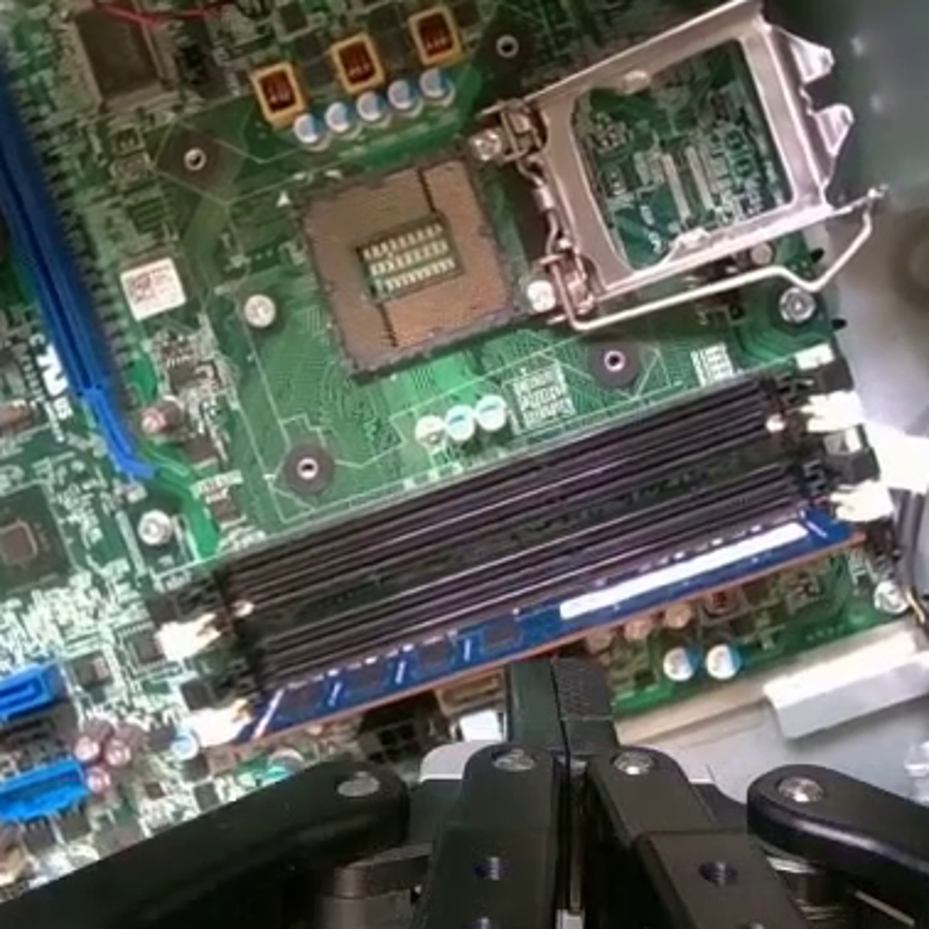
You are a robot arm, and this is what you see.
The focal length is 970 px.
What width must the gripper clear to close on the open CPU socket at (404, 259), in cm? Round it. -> Approx. 4 cm.
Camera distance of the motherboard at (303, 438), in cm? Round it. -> Approx. 23 cm.
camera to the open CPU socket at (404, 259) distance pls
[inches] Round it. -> Approx. 9 in.
